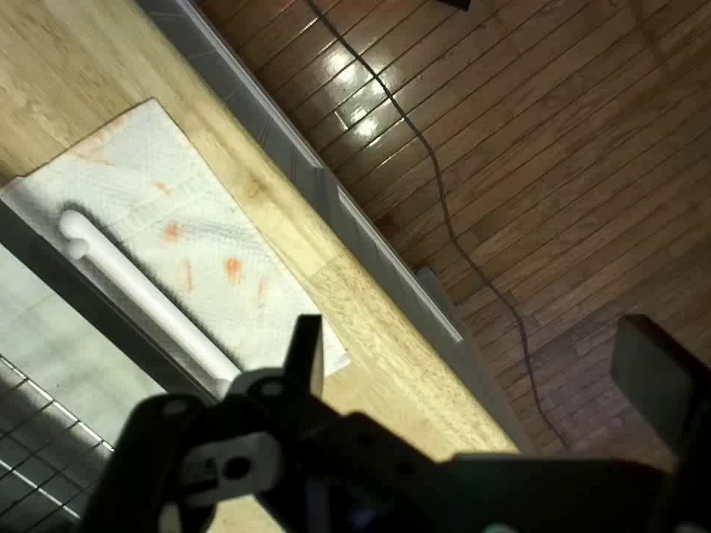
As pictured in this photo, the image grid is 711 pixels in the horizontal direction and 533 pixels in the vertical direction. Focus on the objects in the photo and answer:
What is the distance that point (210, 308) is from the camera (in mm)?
460

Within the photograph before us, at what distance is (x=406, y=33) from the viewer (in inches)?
48.30

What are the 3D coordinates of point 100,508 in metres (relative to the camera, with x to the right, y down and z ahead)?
(-0.039, 0.037, 0.084)

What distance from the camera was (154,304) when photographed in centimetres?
42.6

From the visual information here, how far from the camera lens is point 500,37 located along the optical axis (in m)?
1.24

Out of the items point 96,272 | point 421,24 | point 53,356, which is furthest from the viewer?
point 421,24

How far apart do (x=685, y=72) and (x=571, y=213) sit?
1.363 ft

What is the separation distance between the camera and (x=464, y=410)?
52.5cm

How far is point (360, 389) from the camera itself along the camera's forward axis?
19.92 inches

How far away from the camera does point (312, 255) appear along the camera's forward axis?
45.0 cm

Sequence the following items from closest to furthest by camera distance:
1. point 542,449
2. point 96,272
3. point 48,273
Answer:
point 48,273, point 96,272, point 542,449

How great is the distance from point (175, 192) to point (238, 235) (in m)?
0.06

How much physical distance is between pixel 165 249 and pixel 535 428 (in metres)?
1.54

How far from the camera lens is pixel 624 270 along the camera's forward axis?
1492 mm

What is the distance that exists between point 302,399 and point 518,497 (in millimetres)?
47

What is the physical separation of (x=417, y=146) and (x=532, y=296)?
539 millimetres

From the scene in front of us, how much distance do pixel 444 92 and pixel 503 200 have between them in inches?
12.43

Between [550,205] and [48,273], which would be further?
[550,205]

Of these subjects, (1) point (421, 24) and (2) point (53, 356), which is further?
(1) point (421, 24)

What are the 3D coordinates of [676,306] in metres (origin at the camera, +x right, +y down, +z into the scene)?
(0.929, 0.117, 1.551)

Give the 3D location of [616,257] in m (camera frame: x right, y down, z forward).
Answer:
(0.715, -0.025, 1.473)

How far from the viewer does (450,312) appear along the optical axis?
1.26 meters

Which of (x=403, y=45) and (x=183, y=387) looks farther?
(x=403, y=45)
